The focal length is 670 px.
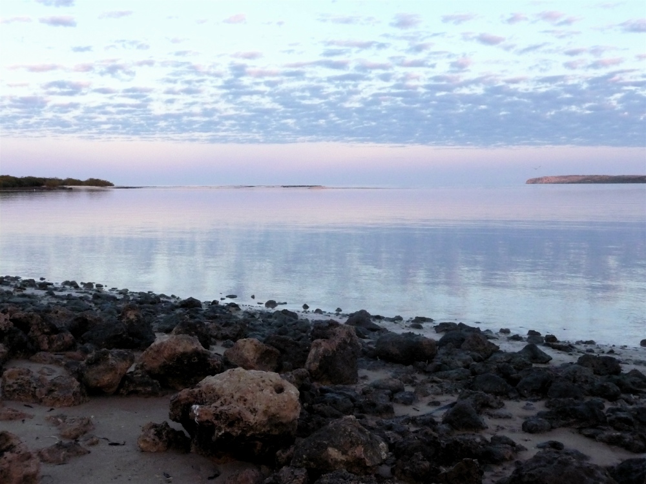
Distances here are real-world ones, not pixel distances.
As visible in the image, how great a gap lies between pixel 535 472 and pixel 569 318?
28.3 feet

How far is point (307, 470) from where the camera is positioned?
15.5ft

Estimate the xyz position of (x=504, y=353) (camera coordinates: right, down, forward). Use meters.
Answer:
(2.33, 1.43, 8.60)

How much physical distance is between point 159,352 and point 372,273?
1139 cm

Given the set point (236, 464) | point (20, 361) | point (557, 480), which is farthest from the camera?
point (20, 361)

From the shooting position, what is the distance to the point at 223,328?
9.69 metres

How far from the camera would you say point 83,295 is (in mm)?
14164

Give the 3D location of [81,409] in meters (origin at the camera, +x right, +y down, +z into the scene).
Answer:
(-2.19, 1.52, 6.08)

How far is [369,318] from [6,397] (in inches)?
255

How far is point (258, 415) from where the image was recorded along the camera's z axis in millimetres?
4996

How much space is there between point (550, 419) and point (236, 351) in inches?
132

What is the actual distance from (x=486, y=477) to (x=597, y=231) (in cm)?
2573

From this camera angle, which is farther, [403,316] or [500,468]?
[403,316]

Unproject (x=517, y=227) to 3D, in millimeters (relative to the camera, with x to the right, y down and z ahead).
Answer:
(8979, -672, 30938)

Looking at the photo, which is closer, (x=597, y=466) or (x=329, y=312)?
(x=597, y=466)

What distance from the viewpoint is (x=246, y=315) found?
11938mm

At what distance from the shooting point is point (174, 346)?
664 cm

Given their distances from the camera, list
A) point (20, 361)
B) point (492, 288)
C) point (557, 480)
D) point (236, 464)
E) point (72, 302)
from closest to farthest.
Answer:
point (557, 480) → point (236, 464) → point (20, 361) → point (72, 302) → point (492, 288)

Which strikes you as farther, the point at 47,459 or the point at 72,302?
the point at 72,302

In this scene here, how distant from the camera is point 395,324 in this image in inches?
463

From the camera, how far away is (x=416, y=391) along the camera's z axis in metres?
7.13

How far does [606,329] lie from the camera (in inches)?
456

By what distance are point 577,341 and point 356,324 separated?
11.5 ft
